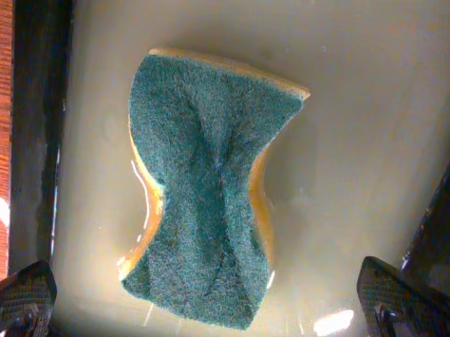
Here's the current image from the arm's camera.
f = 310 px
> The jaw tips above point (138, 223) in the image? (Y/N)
N.
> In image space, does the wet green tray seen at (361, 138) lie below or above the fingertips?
Above.
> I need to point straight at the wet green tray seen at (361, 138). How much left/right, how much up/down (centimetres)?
Right: 7.2 cm / up: 2.0 cm.
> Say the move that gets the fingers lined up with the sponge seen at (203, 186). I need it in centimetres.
Left: 0.2 cm / up: 0.8 cm.
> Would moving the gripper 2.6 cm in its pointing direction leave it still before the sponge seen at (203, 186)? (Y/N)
Y.
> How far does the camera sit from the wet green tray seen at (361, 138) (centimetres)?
14.7 cm.
